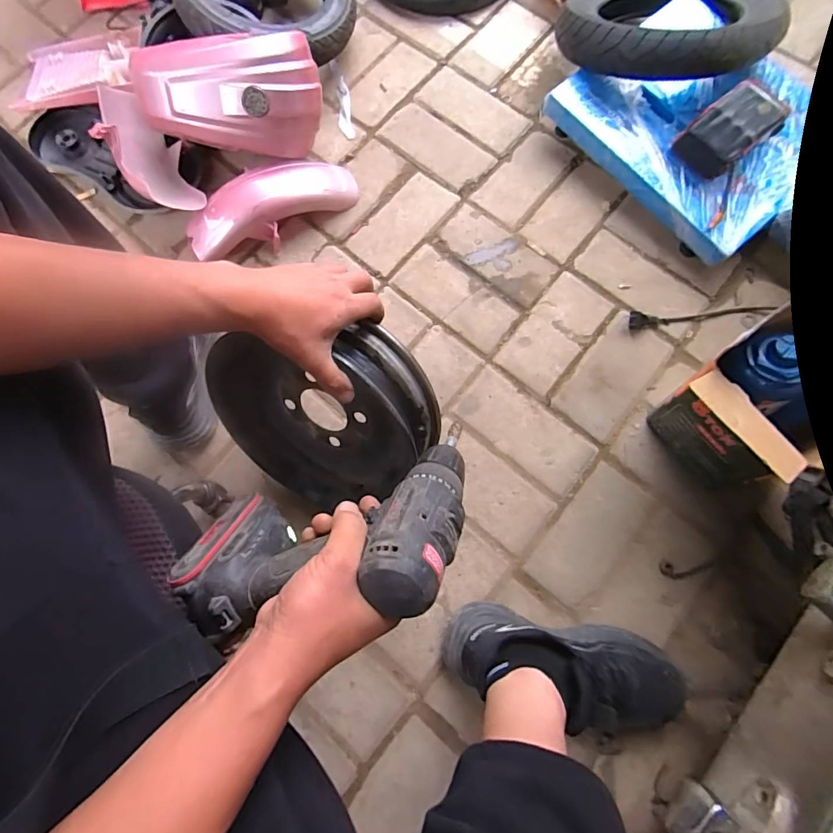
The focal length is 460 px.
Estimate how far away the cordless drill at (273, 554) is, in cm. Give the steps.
Endpoints: (173, 596), (462, 504)
Real span ≈ 23.3 cm
Span in the image = sqrt((462 - 173)^2 + (596 - 504)^2) = 303 px
Distance = focal length * real span / span in the image = 460 * 23.3 / 303 = 35.4 cm
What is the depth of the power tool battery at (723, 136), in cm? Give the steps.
Endpoints: (684, 165), (774, 96)
Real span ≈ 16.0 cm
Span in the image = sqrt((774 - 684)^2 + (165 - 96)^2) = 113 px
Distance = focal length * real span / span in the image = 460 * 16.0 / 113 = 65.1 cm
